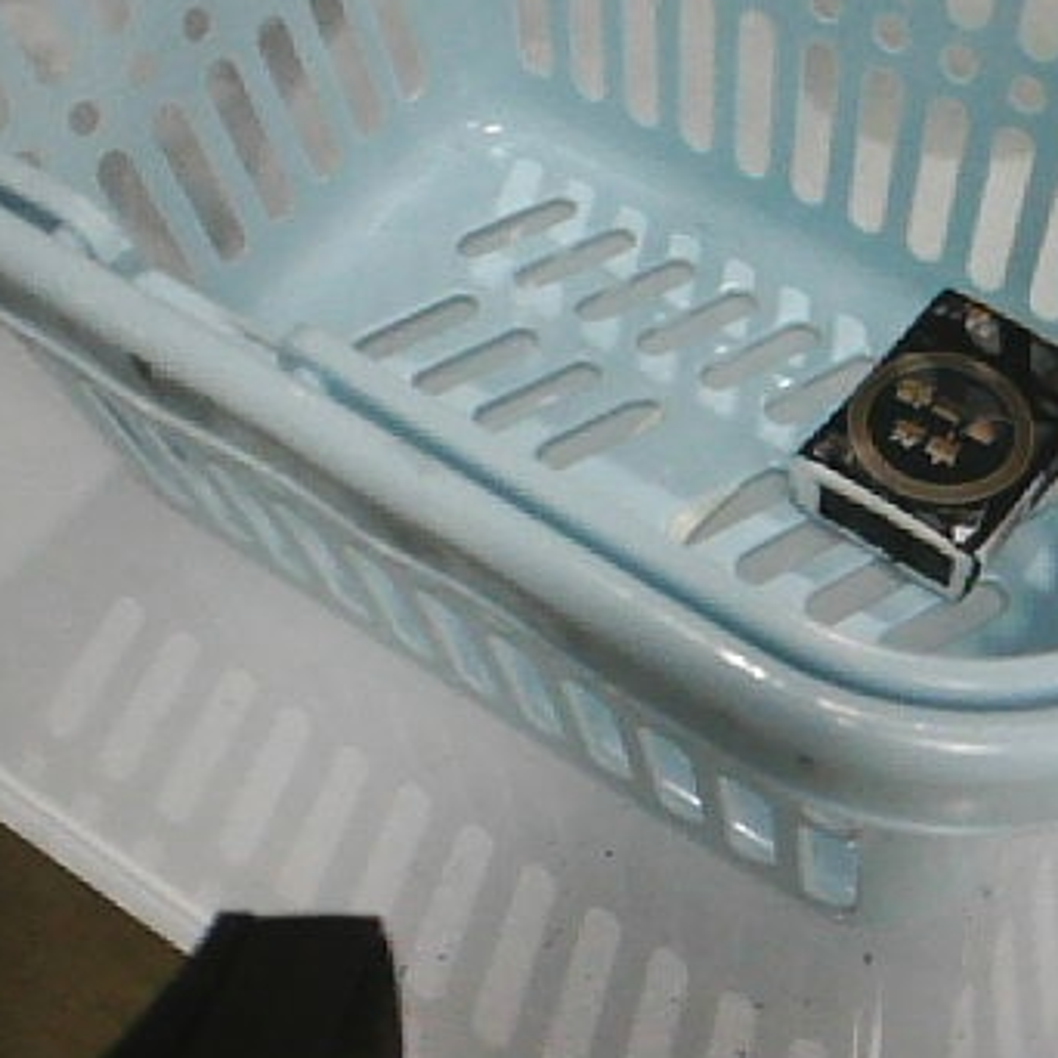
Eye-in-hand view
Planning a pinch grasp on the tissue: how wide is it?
Approximately 7.4 cm.
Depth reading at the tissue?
Approximately 39.2 cm.
